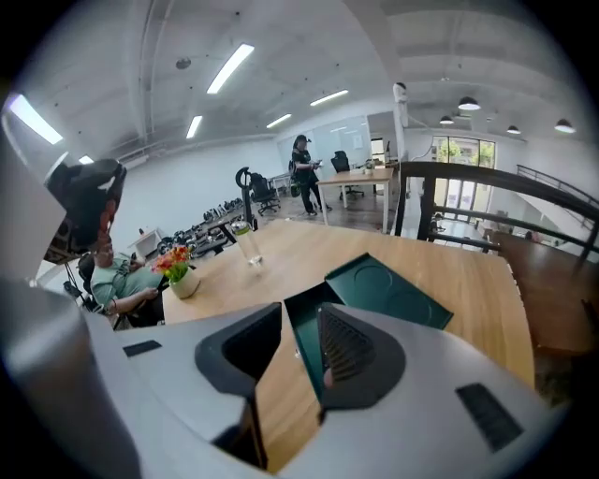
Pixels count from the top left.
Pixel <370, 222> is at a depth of 7.2 ft.
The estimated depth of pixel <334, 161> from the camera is 9.7 ft.
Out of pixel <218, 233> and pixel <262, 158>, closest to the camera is pixel <218, 233>.
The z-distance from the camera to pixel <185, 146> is 11.2 ft.
